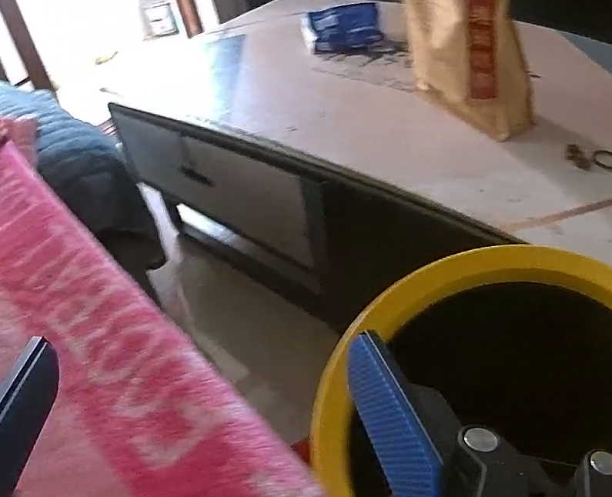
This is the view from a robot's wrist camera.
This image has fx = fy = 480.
Operator: So how far away from us is the low table at (352,124) in this picture?
Robot: roughly 26.5 inches
Operator: Where in the image do you see the blue packet, and how far from the camera (in inches)?
Robot: (344,28), 34.4 inches
Operator: Point to the bin.
Robot: (506,270)
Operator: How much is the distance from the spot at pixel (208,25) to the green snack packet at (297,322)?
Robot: not in frame
